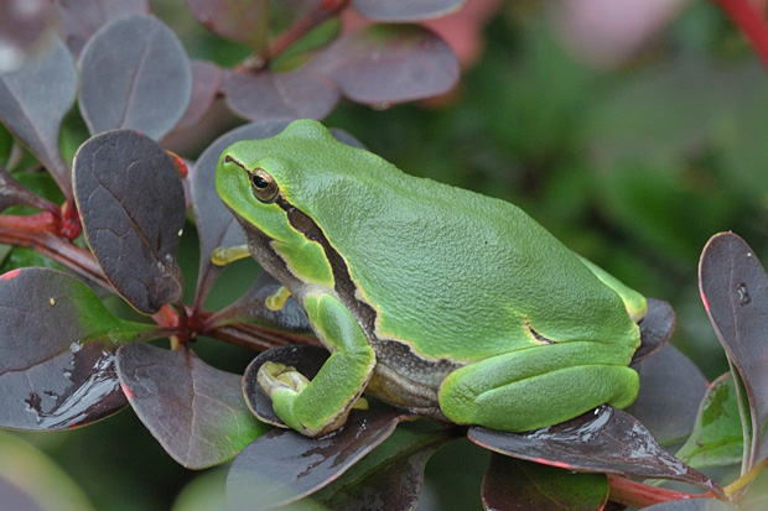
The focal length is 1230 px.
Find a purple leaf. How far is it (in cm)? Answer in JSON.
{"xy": [595, 447], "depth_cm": 11.7}
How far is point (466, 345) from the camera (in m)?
0.135
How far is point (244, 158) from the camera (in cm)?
13.8
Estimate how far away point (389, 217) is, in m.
0.138
